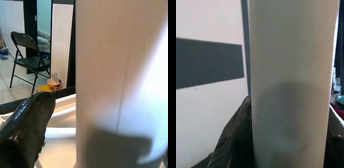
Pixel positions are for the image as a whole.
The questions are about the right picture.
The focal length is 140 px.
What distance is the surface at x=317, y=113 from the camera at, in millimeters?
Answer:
55
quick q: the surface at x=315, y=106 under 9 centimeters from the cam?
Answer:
Yes
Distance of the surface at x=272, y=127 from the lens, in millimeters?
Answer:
57
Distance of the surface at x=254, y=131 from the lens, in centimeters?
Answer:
6.3
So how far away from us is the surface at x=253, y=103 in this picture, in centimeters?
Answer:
6.2
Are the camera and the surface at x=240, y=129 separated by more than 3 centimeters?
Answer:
Yes
